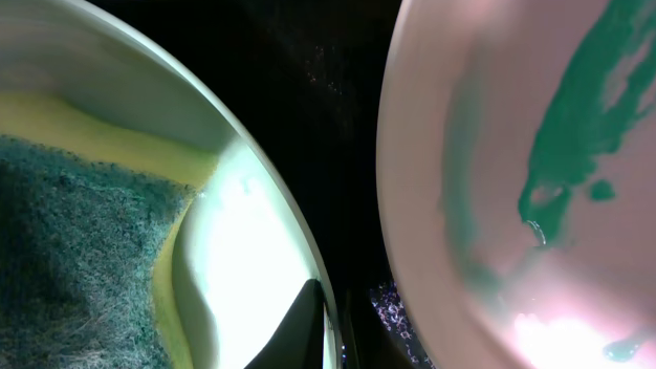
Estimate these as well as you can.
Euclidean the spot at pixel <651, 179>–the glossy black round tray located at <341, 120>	0.07 m
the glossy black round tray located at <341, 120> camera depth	0.09 m
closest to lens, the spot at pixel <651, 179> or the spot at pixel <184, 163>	the spot at pixel <651, 179>
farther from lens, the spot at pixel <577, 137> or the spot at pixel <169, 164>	the spot at pixel <169, 164>
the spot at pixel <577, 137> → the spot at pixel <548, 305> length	0.04 m
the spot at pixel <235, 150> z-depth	0.09 m
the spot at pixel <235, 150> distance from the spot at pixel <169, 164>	0.02 m
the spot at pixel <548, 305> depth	0.09 m
